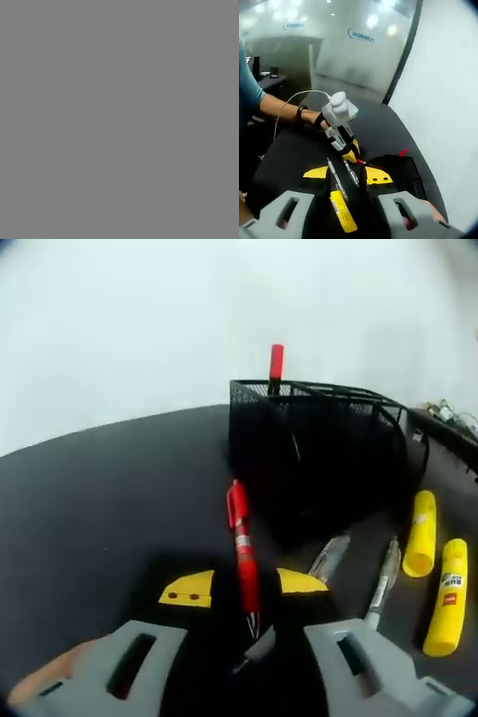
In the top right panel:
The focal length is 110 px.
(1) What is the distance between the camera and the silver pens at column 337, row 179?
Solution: 25 centimeters
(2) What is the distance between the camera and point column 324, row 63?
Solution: 83 centimeters
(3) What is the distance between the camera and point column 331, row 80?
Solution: 93 centimeters
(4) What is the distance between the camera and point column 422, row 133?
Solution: 55 centimeters
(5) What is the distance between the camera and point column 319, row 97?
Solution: 65 centimeters
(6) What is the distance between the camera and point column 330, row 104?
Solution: 25 centimeters
